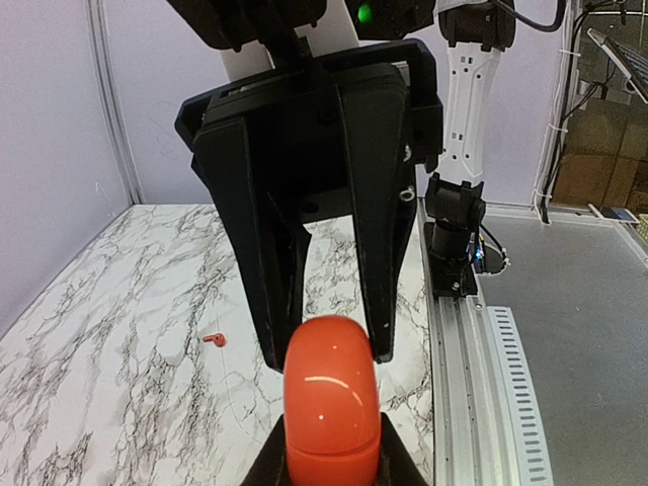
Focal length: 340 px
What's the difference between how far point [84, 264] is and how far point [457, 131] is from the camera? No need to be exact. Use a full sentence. Seen from the camera, point [84, 264] lies further off than point [457, 131] by about 167 millimetres.
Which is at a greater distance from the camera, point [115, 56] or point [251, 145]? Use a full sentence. Of point [115, 56] and point [251, 145], the one farther from the camera is point [115, 56].
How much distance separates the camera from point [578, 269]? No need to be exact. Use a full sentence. The depth of point [578, 269] is 506 millimetres.
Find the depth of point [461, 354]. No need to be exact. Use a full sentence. Point [461, 354] lies at roughly 390 millimetres from the camera.
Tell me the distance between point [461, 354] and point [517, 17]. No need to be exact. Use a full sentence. The direct distance between point [461, 354] and point [517, 17] works out to 437 millimetres.
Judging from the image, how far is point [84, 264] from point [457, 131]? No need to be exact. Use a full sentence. Taking depth into account, point [84, 264] and point [457, 131] are 718 millimetres apart.
